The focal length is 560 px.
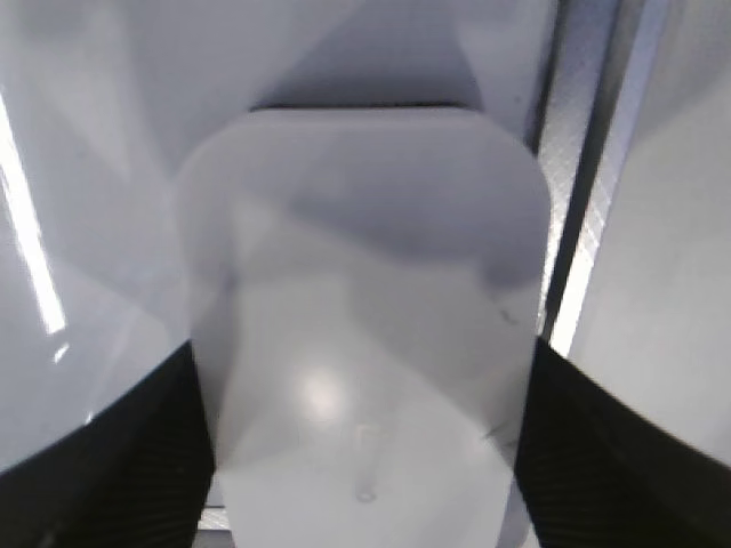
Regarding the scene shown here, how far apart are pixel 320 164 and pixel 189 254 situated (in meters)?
0.027

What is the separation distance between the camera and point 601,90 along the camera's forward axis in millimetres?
107

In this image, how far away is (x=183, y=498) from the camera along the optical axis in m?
0.098

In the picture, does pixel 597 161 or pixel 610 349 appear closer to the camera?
pixel 597 161

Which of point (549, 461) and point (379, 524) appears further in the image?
point (379, 524)

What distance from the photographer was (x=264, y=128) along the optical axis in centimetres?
8.8

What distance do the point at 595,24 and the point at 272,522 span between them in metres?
0.117

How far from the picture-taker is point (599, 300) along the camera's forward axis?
149 millimetres

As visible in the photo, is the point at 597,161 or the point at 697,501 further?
the point at 597,161

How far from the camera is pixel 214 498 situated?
0.170m

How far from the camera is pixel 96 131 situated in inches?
4.44

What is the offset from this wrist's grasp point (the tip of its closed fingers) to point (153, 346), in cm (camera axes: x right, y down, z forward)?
(-5.3, -0.2, 2.2)

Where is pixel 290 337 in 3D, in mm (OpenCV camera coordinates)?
(-14, 15, 100)

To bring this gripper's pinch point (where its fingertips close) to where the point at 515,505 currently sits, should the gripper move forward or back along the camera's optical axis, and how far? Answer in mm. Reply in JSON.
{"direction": "forward", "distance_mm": 39}

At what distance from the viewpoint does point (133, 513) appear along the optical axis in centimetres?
7.8

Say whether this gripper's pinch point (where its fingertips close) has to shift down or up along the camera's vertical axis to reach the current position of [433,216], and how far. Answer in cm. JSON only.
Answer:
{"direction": "up", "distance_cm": 3.1}

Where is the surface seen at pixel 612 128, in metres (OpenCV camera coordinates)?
(0.047, -0.024, 0.109)

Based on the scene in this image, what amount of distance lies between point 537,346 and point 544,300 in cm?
2.8

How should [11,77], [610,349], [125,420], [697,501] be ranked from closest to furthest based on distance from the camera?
[697,501] → [125,420] → [11,77] → [610,349]

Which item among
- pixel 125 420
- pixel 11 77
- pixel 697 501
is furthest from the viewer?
pixel 11 77

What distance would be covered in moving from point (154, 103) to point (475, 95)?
6.2 cm

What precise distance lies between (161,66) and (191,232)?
0.035 metres

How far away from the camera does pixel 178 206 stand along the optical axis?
93 millimetres

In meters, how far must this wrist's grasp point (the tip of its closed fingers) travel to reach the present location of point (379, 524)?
0.033

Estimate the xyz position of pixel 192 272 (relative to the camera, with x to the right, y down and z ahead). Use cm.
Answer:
(-3.0, 0.3, 9.7)

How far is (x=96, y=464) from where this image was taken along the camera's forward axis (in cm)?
7.3

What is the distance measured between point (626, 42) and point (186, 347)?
0.099 metres
